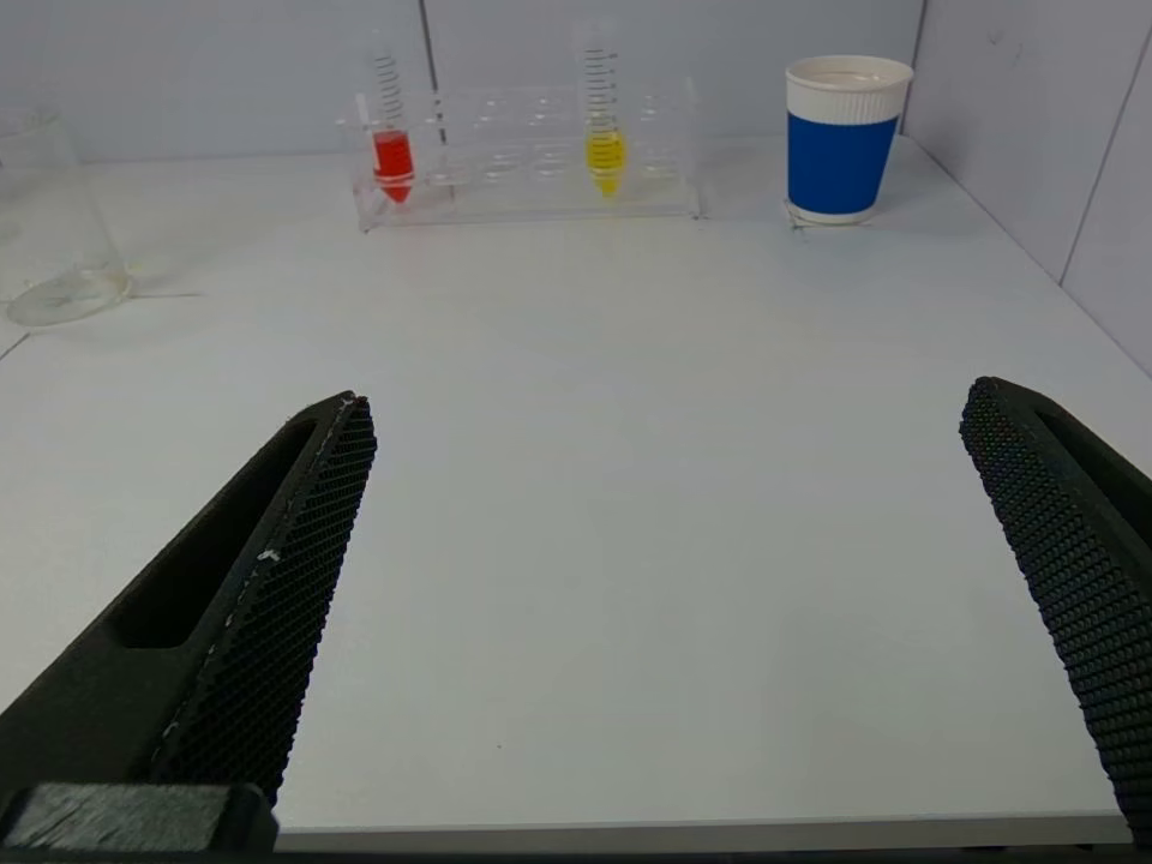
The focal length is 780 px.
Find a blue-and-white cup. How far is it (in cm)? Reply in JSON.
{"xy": [845, 88], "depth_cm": 45.8}
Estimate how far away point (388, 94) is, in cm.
51.4
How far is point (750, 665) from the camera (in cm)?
25.3
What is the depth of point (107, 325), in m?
0.452
